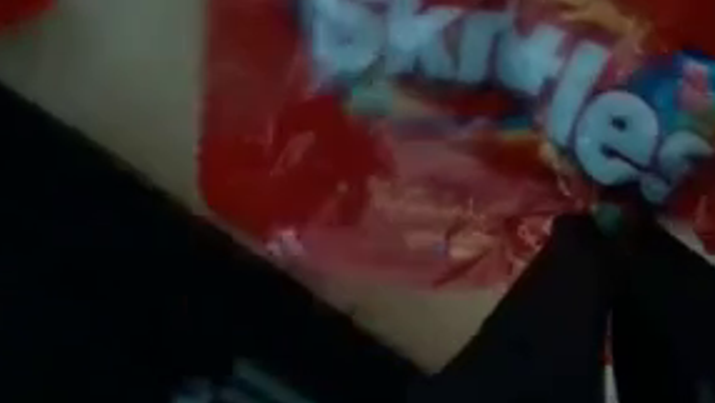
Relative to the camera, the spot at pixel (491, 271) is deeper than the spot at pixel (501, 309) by 38 millimeters.
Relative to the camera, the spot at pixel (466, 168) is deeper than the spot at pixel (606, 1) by 20 millimeters.
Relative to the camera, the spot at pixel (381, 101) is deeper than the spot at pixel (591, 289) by 28 millimeters.
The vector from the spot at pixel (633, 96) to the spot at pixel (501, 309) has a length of 32 millimeters.
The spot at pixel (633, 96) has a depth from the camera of 90 millimeters.
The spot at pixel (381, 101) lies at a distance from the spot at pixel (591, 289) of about 41 millimeters.
